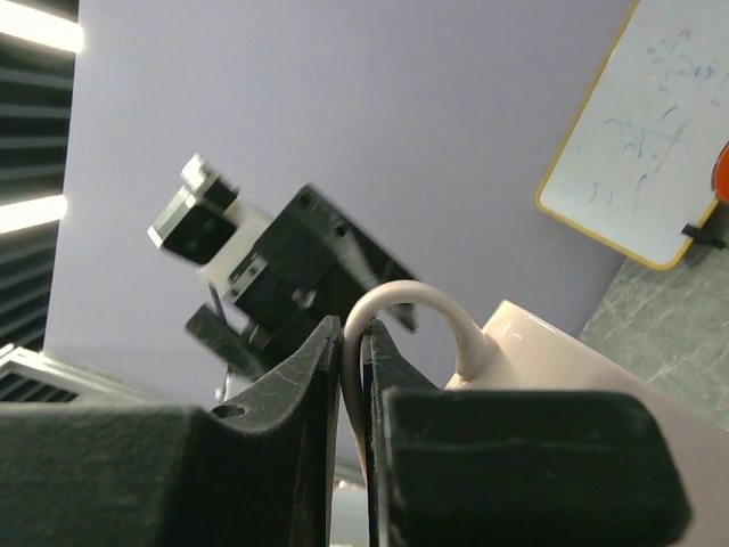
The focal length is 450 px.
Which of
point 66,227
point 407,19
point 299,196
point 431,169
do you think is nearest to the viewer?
point 299,196

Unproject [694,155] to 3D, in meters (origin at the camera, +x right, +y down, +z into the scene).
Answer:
(0.360, -0.129, 0.497)

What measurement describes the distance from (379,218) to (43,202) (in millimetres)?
2324

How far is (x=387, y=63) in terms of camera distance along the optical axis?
24.34 inches

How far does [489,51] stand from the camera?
1.971ft

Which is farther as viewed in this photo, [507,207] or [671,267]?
[507,207]

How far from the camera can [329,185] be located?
0.687 metres

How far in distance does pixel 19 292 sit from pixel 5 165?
2.258 feet

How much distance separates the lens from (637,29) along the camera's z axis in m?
0.554

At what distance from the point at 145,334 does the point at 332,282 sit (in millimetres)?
652

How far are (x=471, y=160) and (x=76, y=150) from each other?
0.618 meters

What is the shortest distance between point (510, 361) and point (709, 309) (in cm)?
46.4

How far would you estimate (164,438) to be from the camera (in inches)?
1.27

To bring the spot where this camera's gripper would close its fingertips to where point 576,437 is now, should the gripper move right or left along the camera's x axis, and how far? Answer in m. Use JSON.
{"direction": "right", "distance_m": 0.018}

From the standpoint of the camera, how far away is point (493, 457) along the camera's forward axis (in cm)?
3.2

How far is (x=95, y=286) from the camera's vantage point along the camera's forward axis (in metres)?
0.794

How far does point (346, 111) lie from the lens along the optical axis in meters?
0.646

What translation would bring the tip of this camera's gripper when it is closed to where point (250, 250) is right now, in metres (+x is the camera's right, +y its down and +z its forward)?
(-0.084, -0.031, 0.168)

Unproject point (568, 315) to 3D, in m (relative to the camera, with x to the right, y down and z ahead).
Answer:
(0.317, 0.073, 0.723)

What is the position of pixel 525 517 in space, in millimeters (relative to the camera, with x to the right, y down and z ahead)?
(10, 17, 30)

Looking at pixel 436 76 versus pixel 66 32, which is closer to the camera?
pixel 436 76

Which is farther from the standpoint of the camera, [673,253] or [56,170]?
[56,170]

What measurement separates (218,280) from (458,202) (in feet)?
1.466

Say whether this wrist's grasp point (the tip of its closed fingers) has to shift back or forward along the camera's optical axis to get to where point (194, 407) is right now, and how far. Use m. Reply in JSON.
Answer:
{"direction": "back", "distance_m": 0.115}

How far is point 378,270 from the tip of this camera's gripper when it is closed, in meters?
0.129

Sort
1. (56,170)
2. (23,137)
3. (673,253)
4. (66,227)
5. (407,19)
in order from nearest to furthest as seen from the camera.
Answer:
(673,253), (407,19), (66,227), (23,137), (56,170)

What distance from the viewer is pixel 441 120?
2.095ft
